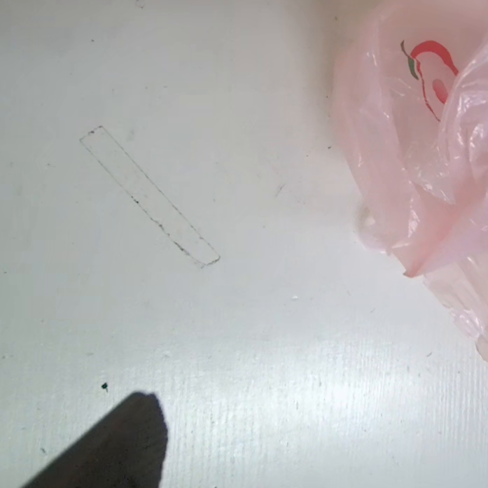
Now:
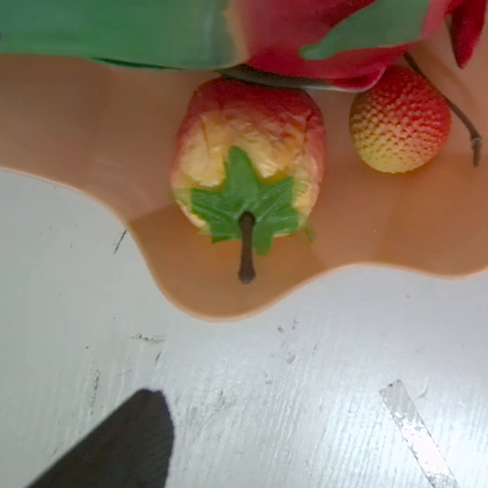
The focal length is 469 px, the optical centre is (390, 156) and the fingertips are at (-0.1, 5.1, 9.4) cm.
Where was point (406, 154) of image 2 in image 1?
out of view
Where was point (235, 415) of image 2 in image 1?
out of view
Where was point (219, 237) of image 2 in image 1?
out of view
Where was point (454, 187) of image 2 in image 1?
out of view
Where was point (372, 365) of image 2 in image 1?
[65, 112]
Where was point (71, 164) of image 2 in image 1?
out of view
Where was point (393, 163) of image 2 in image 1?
out of view
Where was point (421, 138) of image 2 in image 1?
out of view
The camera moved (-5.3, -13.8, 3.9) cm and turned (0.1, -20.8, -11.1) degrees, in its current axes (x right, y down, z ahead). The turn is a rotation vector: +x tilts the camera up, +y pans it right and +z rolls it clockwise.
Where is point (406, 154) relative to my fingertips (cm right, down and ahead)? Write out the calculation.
Same point in image 1: out of view, so can't triangulate
Depth ≈ 17.6 cm
Right of the camera = (x − centre x) × depth / focal length = (406 − 390) × 17.6 / 469 = 0.6 cm
Down from the camera = (y − centre y) × depth / focal length = (154 − 156) × 17.6 / 469 = -0.1 cm
From the fingertips = (right, down, depth) − fingertips = (0.6, -0.1, 17.6) − (-0.1, 5.1, 9.4) = (0.7, -5.2, 8.2) cm
Between the fingers? no
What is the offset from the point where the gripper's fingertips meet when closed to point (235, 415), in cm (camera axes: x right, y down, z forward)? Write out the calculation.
Same point in image 1: out of view, so can't triangulate
Depth ≈ 22.5 cm
Right of the camera ≈ -7.4 cm
Down from the camera ≈ 11.7 cm
From the fingertips = (right, down, depth) − fingertips = (-7.4, 11.7, 22.5) − (-0.1, 5.1, 9.4) = (-7.3, 6.6, 13.1) cm
Between the fingers? no
